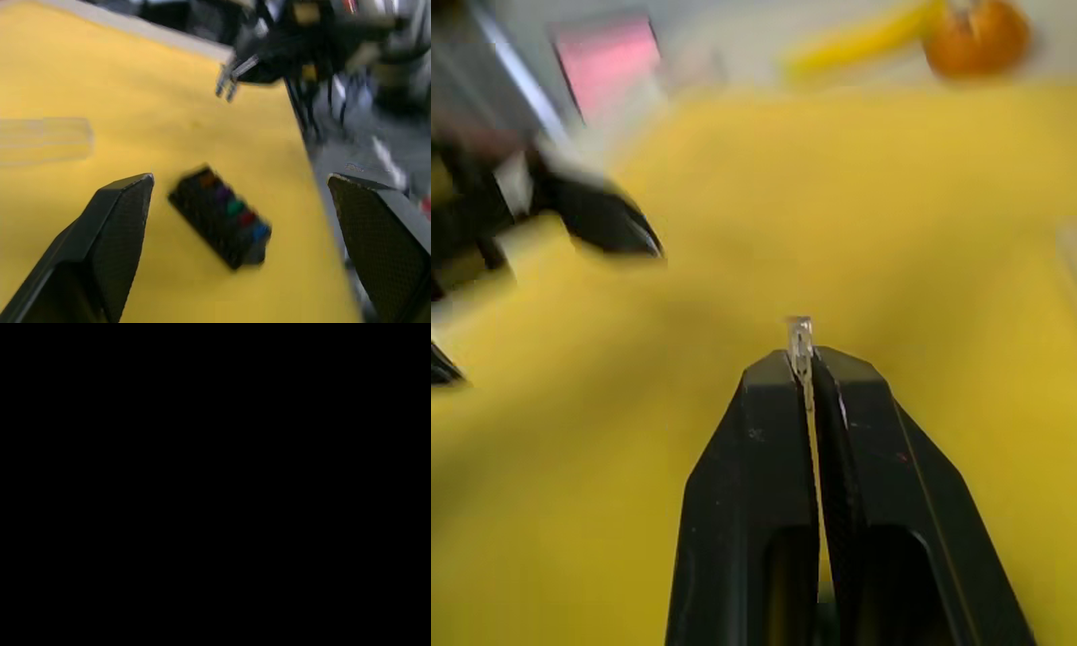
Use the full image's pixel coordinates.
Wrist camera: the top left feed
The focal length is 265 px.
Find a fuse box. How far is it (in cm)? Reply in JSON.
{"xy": [221, 215], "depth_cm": 23.0}
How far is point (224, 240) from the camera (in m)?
0.223
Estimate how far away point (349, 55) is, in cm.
19.4
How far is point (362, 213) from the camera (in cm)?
7.9
